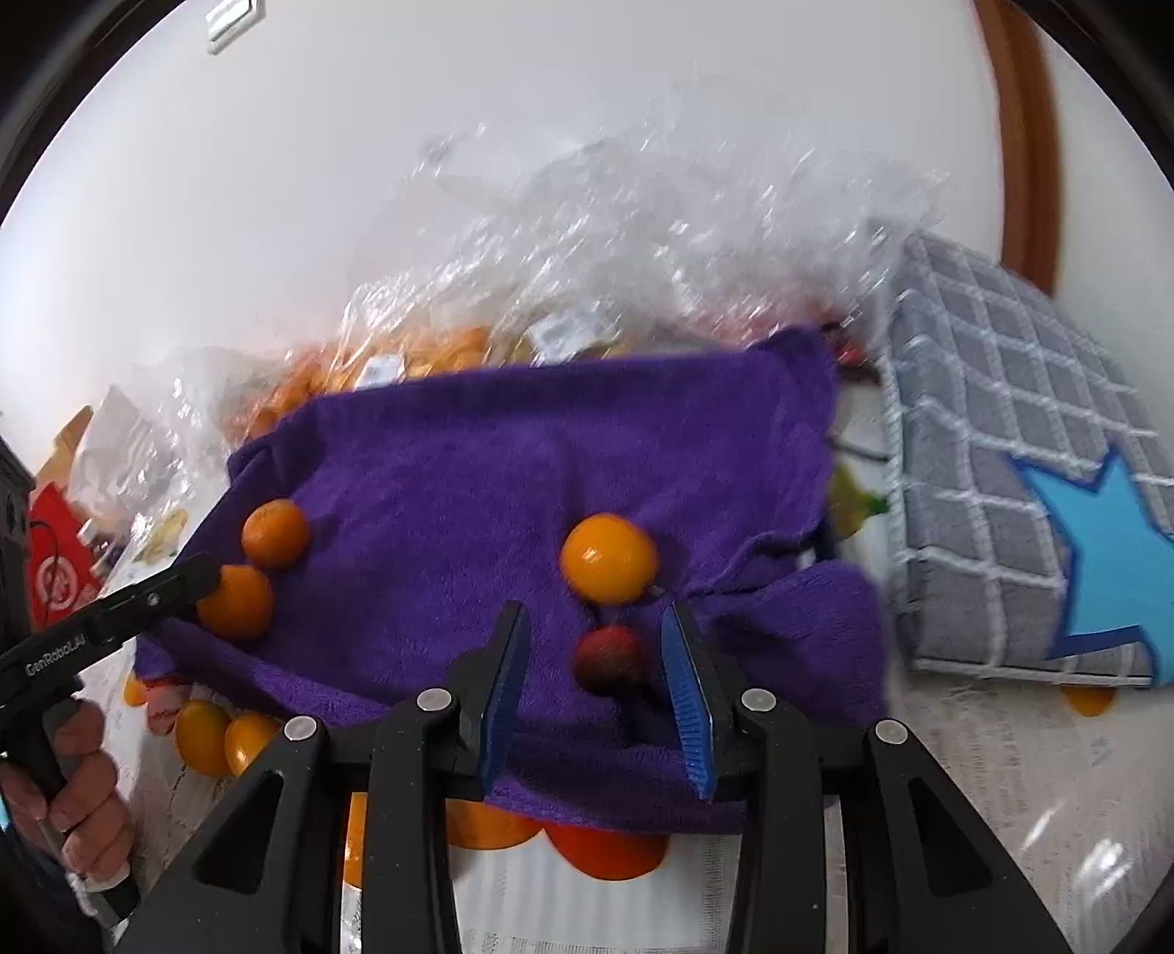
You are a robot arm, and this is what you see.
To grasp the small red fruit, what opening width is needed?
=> It's about 2 centimetres across.
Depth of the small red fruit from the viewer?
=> About 12 centimetres.
